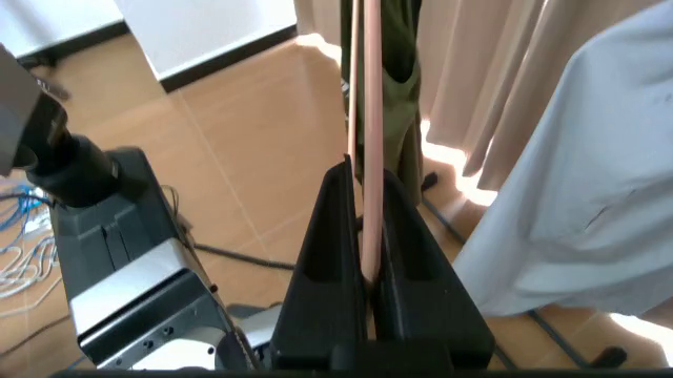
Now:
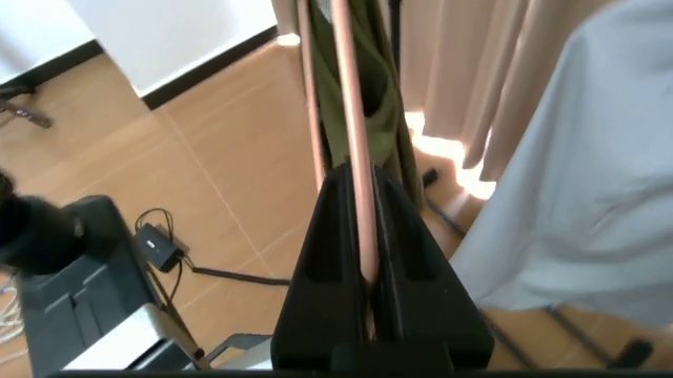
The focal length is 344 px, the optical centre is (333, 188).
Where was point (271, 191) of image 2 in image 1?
[277, 180]
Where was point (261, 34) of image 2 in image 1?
[281, 31]
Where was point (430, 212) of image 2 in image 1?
[428, 214]
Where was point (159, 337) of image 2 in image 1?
[181, 266]
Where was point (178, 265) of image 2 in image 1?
hidden
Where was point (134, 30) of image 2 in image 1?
[161, 15]
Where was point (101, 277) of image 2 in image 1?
[130, 214]
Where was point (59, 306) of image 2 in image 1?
[92, 234]
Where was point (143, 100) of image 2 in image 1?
[161, 83]
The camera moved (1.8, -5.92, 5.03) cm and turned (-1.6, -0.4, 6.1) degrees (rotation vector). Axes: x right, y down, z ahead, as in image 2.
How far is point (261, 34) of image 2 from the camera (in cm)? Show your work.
Match in image 1: (281, 31)
Lens distortion: small
Without the rotation = (281, 31) rotated by (1.6, 0.4, -6.1) degrees = (266, 26)
Shift in y = 26 − 34 = -8 px, too small to triangulate
Depth ≈ 185.6 cm
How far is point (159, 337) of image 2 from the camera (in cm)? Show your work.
Match in image 1: (181, 266)
Lens distortion: small
Without the rotation = (181, 266) rotated by (1.6, 0.4, -6.1) degrees = (193, 271)
Shift in y = 271 − 337 = -66 px
Pixels from centre = 271 − 188 = 83 px
Depth = (focal length × move down − pixels from centre × move ahead) / shift = (344 × (-5.92) − 83 × 5.03) / (-66) = (-2036.48 − 417.49) / (-66) = -2453.97 / (-66) = 37.2 cm
